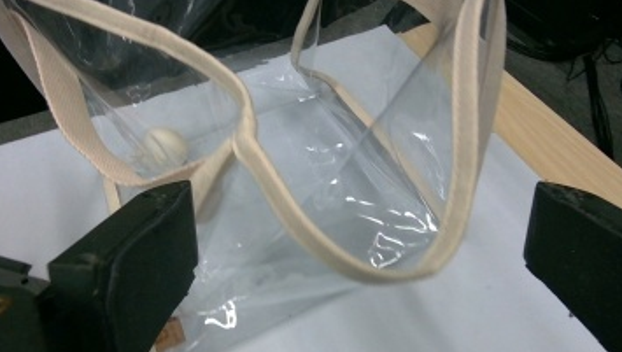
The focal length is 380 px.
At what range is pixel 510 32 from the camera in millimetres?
1404

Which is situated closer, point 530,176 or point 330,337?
point 330,337

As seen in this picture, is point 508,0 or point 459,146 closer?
point 459,146

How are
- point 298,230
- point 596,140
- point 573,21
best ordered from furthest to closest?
point 573,21, point 596,140, point 298,230

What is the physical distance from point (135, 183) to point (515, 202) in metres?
0.292

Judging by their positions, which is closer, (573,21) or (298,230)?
(298,230)

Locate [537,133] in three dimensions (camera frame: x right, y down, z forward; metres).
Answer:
(0.236, -0.044, 0.385)

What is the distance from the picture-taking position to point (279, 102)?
0.401 meters

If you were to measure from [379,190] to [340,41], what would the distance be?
0.712 feet

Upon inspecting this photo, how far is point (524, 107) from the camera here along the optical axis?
1.341ft

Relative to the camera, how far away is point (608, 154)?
1.102 metres

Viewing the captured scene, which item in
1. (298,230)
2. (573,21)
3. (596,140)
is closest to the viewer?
(298,230)

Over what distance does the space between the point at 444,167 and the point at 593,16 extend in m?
1.365

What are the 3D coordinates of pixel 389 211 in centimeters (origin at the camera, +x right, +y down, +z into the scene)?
(6.7, 3.0, 32.0)

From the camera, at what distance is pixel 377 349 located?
25.9 cm

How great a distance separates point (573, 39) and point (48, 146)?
1565 mm

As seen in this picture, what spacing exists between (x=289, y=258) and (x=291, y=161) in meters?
0.096

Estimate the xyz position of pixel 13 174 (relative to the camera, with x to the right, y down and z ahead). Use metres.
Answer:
(-0.275, -0.002, 0.363)

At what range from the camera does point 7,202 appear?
34.7cm

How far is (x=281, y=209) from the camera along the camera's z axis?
123 mm

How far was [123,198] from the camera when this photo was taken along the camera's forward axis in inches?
13.38

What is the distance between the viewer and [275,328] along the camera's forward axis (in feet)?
0.889

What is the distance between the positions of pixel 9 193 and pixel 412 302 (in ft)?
1.181
